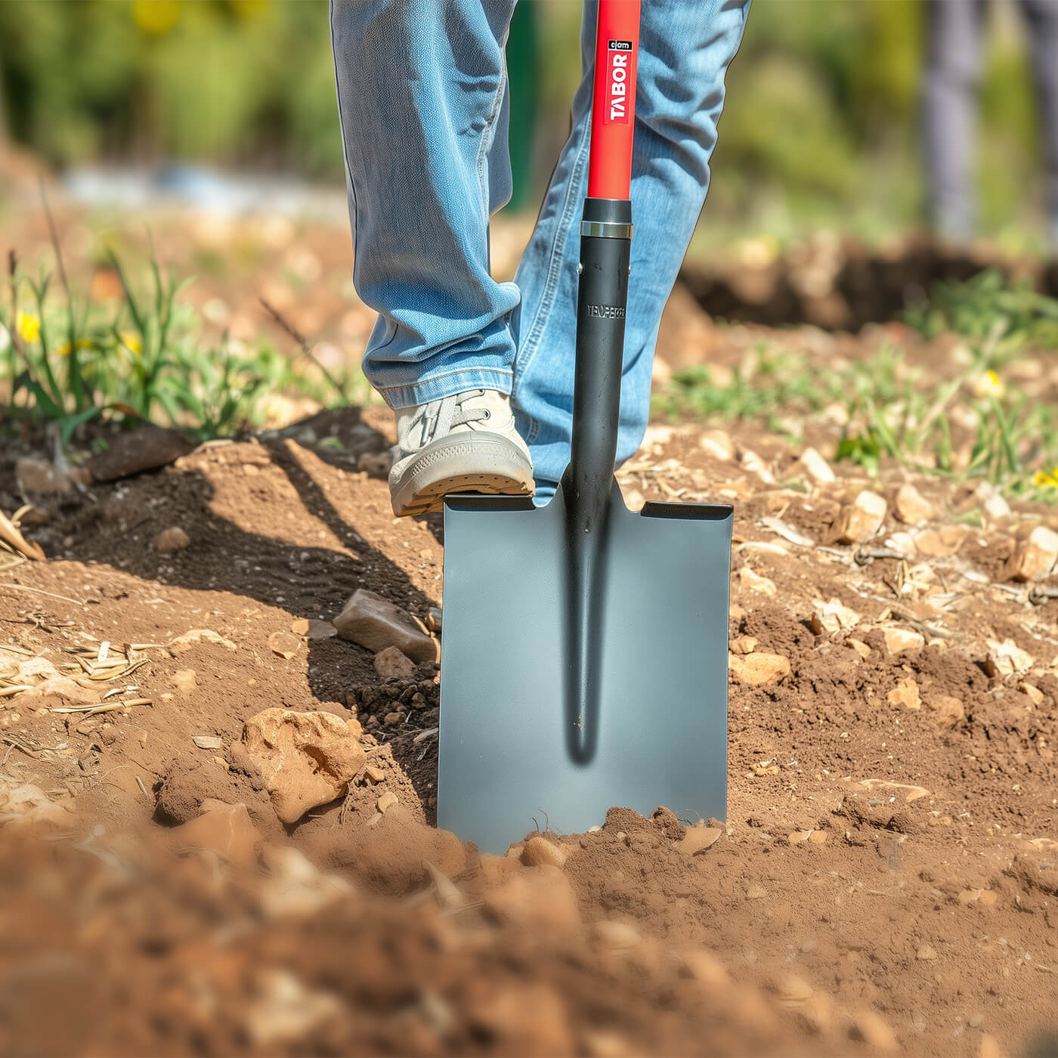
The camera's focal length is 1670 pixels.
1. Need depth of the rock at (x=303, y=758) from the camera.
The camera is 1.30 m from the rock at (x=303, y=758).
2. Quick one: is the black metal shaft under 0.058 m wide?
yes
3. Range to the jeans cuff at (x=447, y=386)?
It's roughly 1.45 m from the lens.
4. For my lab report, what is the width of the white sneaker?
My estimate is 0.11 m.
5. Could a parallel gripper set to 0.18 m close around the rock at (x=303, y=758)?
yes
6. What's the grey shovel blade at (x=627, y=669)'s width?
Maybe 0.24 m.
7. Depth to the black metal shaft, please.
That's 1.35 m.
